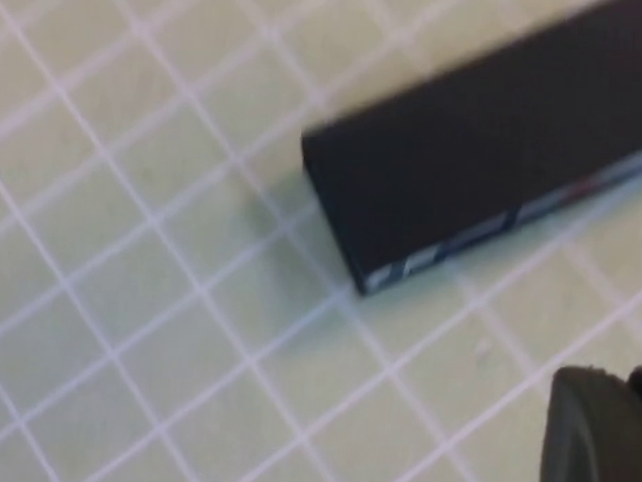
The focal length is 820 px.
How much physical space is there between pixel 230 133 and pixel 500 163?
132 mm

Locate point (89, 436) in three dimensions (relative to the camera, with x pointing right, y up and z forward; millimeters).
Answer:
(-103, -87, 364)

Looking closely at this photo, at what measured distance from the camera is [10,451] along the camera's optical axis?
1.193 ft

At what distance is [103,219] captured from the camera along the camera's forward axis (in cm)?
39.0

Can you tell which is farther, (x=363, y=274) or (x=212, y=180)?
(x=212, y=180)

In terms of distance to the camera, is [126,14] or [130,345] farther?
[126,14]

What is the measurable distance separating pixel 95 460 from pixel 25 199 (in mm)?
129

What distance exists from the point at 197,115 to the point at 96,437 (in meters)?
0.16

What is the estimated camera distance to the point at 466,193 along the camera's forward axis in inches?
13.30

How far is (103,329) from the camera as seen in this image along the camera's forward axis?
37.6cm

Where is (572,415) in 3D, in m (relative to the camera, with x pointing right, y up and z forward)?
(0.029, -0.020, 0.097)

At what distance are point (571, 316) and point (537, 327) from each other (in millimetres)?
16

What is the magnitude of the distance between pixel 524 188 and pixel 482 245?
0.05 metres

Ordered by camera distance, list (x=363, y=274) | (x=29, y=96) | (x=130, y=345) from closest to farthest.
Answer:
(x=363, y=274) < (x=130, y=345) < (x=29, y=96)

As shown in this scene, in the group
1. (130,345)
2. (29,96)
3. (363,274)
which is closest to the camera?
(363,274)

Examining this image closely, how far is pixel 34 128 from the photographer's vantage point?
0.40 m

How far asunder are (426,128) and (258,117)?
0.311 feet

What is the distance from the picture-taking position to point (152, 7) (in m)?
0.42

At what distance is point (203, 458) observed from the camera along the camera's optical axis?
36.0cm

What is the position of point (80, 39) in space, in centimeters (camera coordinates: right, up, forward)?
(-12.0, 10.1, 41.4)

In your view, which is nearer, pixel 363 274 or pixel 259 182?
pixel 363 274

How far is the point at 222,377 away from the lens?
368 millimetres

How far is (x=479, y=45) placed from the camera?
0.41 metres
